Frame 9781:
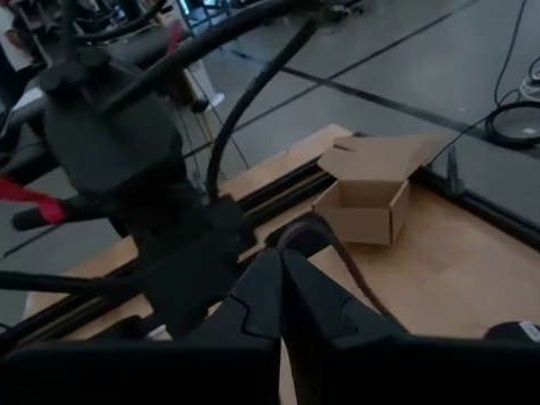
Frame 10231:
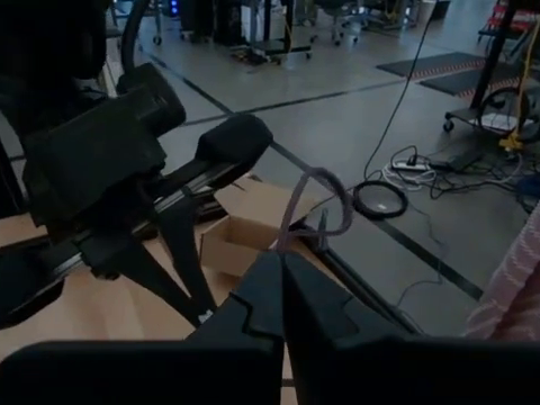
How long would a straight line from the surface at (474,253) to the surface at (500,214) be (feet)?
1.4 ft
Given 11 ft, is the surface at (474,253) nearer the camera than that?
yes
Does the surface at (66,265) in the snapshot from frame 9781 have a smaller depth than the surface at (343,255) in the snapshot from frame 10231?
no
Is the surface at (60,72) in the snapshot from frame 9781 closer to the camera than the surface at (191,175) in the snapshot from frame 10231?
yes
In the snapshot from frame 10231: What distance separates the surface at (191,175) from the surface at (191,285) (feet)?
0.2 ft
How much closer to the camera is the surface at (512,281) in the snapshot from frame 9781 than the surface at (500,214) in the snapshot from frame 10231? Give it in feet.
5.2 ft
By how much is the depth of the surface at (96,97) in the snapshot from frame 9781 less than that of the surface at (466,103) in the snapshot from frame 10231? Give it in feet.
10.3 ft
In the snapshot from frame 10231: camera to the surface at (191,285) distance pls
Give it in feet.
0.7 ft
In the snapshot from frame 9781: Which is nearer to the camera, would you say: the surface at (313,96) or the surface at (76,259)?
the surface at (76,259)
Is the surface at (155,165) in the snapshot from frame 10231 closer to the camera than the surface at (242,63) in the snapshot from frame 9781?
yes
